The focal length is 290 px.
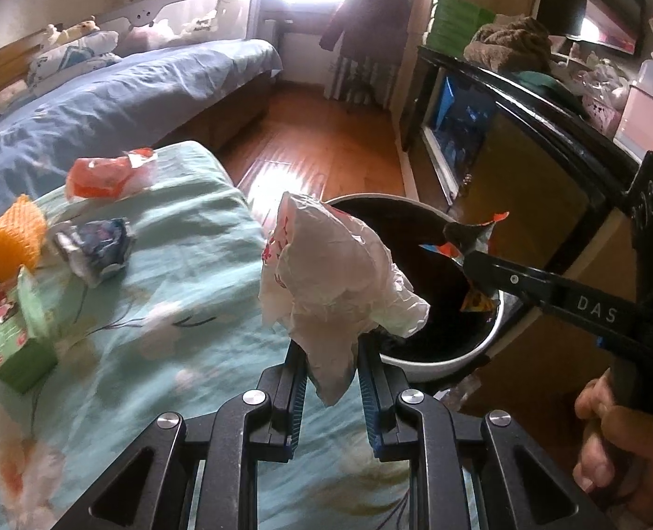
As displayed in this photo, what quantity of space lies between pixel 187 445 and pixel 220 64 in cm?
121.7

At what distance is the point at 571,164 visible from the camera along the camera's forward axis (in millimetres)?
263

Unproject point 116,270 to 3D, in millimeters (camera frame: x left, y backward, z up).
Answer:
(151, -169, -3)

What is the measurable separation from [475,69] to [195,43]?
5.518ft

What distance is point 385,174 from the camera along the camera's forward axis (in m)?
1.323

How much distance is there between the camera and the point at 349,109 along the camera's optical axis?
6.463 feet

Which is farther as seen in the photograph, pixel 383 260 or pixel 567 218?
pixel 567 218

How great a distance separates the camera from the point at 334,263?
93 millimetres

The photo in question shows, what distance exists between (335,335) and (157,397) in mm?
110

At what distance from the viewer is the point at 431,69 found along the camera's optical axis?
36.43 inches

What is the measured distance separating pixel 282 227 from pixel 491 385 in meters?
0.546

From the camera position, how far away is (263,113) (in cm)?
157.4

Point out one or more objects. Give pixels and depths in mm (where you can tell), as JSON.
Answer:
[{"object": "orange-red bag", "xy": [104, 175], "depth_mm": 205}, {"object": "orange foam net", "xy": [12, 236]}, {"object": "green flowered cloth", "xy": [179, 285], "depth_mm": 179}, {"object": "green box", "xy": [19, 337]}, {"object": "crushed blue-and-silver packet", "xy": [97, 248], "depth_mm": 152}, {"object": "crumpled white bag", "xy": [329, 276], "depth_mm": 94}]

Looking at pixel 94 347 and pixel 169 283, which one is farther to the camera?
pixel 169 283

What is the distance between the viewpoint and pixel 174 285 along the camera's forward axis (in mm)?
180

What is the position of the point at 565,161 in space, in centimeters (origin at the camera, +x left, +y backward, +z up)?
(-32.2, -27.5, 14.4)

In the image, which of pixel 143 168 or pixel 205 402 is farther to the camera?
pixel 143 168

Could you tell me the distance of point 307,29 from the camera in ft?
5.881
